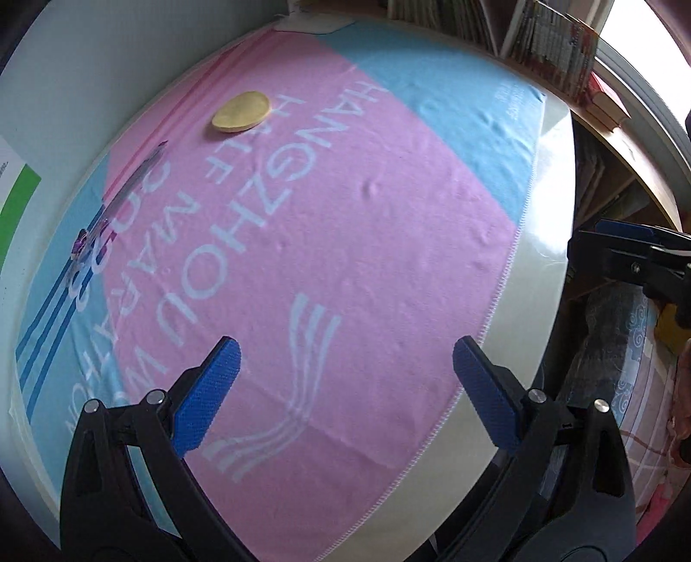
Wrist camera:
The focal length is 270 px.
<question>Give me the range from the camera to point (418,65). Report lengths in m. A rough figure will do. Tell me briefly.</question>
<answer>0.31m, roughly.</answer>
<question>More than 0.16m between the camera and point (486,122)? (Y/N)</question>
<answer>Y</answer>
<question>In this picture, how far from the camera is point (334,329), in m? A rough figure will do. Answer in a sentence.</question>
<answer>The depth is 0.19m.</answer>
